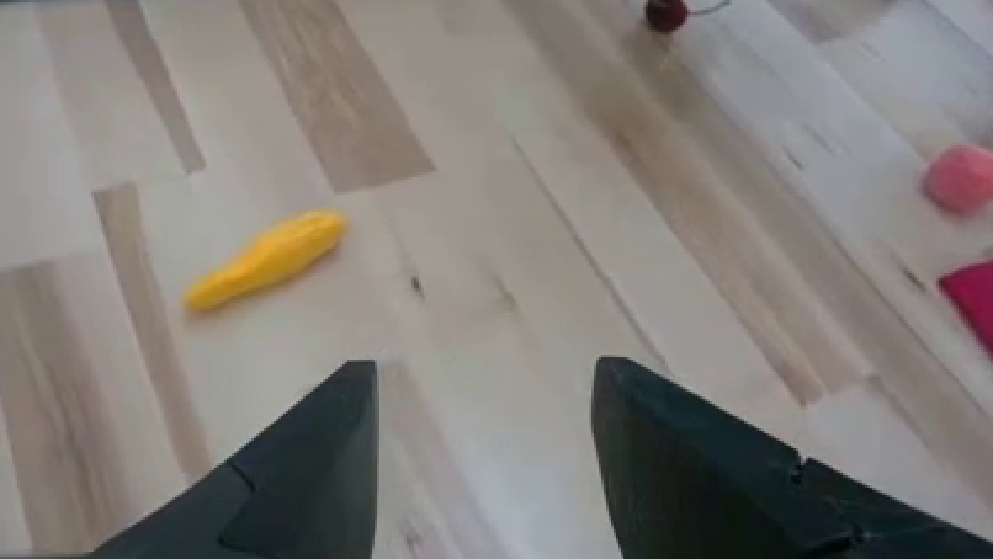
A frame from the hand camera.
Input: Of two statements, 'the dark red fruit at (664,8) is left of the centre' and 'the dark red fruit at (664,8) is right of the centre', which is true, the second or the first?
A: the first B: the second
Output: B
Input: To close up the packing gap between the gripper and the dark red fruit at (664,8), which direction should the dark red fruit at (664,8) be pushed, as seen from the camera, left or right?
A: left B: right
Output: A
